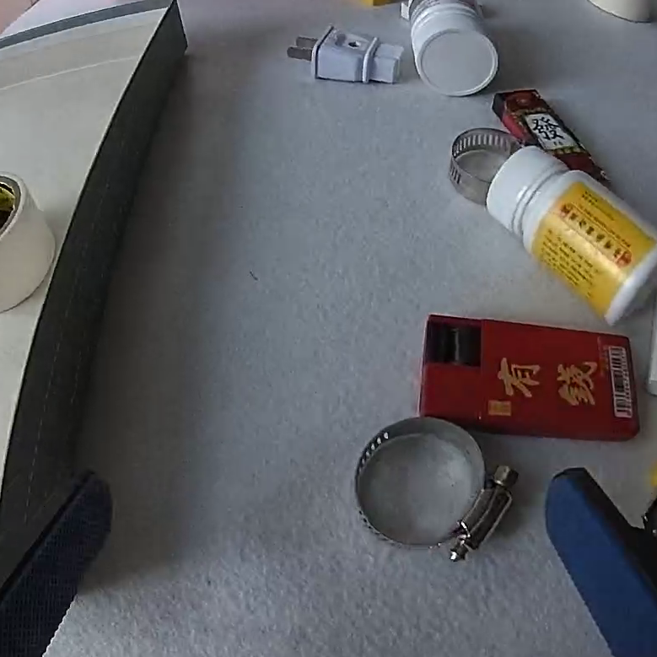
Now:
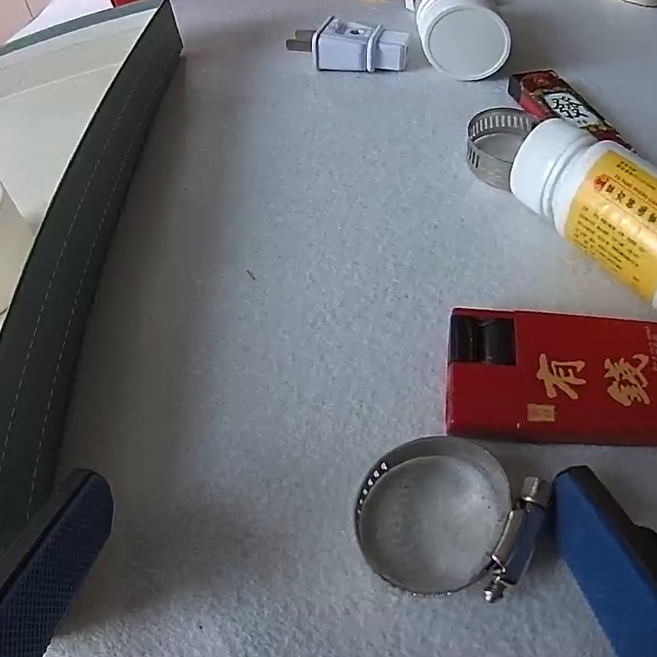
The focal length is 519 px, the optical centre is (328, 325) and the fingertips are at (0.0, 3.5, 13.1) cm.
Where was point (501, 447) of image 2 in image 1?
[466, 434]
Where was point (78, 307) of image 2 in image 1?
[98, 300]
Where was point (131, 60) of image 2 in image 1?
[143, 64]
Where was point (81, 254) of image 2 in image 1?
[100, 253]
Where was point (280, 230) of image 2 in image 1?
[278, 235]
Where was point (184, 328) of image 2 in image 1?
[192, 322]
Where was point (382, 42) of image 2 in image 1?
[377, 56]
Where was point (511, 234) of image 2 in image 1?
[484, 248]
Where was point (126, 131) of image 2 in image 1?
[137, 134]
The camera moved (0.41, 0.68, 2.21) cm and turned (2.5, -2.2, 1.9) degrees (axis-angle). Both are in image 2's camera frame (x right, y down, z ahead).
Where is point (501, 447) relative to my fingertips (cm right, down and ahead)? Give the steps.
Same point in image 1: (466, 434)
Lens distortion: small
Without the rotation = (466, 434) rotated by (-2.5, 2.2, -1.9) degrees = (493, 454)
Shift in x = 493 - 501 = -8 px, too small to triangulate
Depth by eye ≈ 11.9 cm
Right of the camera ≈ 4.2 cm
Down from the camera ≈ 3.0 cm
Offset = (right, down, depth) - fingertips = (4.2, 3.0, 11.9) - (0.0, 3.5, 13.1) = (4.2, -0.5, -1.2) cm
Between the fingers? maybe
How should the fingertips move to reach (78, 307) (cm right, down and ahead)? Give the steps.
Same point in image 1: (98, 300)
Lens distortion: noticeable, but triangulation still works here
Without the rotation = (98, 300) rotated by (-2.5, 2.2, -1.9) degrees = (121, 330)
Shift in x = 121 - 78 = 43 px
Pixels from centre = 121 - 328 = -207 px
Depth = (focal length × move right - pixels from centre × move ahead) / shift = (519 × 0.41 - (-207) × 2.21) / 43 = (212.79 - (-457.47)) / 43 = 670.26 / 43 = 15.6 cm
Right of the camera ≈ -8.2 cm
Down from the camera ≈ -0.6 cm
Offset = (right, down, depth) - fingertips = (-8.2, -0.6, 15.6) - (0.0, 3.5, 13.1) = (-8.2, -4.1, 2.5) cm
Between the fingers? no
